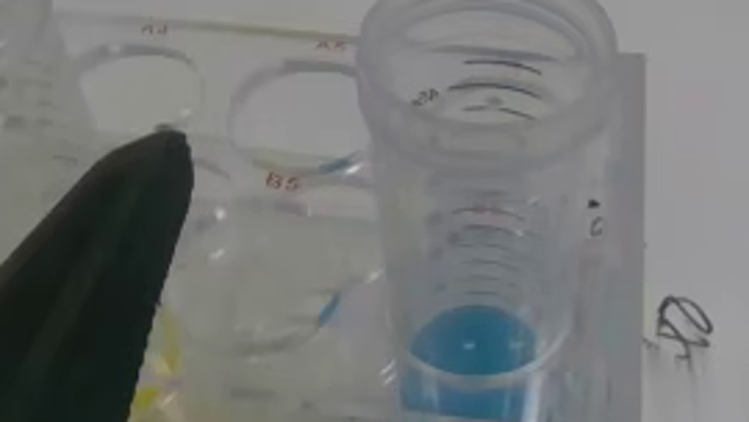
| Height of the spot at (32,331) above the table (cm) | 11.6 |
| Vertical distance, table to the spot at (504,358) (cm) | 6.3 |
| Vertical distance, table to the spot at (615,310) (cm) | 0.0 |
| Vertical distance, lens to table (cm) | 18.9 |
